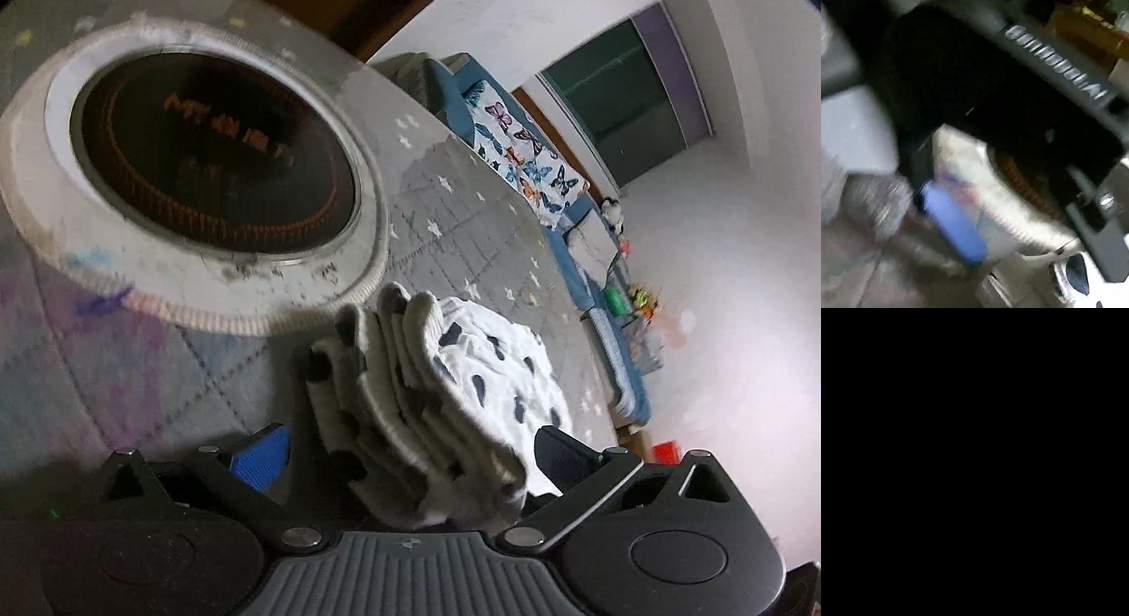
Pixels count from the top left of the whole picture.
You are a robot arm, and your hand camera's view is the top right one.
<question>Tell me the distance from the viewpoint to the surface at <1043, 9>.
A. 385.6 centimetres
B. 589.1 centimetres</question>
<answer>A</answer>
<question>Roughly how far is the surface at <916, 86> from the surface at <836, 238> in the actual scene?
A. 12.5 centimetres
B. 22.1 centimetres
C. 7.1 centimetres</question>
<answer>A</answer>
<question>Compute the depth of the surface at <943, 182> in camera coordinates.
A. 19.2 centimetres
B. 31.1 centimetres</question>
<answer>B</answer>
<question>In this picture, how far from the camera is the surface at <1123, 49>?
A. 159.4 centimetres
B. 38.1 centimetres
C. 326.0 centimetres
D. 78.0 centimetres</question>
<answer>A</answer>
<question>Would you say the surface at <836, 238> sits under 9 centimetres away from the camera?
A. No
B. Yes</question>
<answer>A</answer>
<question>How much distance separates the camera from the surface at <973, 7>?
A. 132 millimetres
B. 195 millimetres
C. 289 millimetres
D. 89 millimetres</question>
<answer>A</answer>
